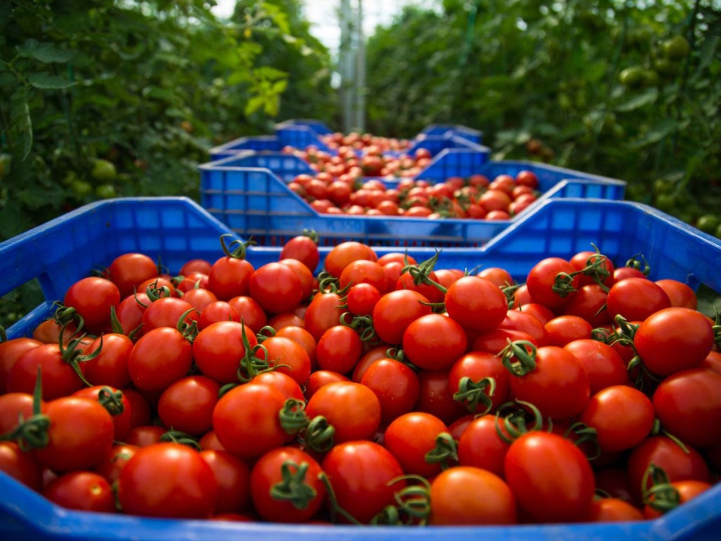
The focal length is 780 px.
(1) I need the width of the red tomato located at (167, 483). (in millimetres)
Solution: 55
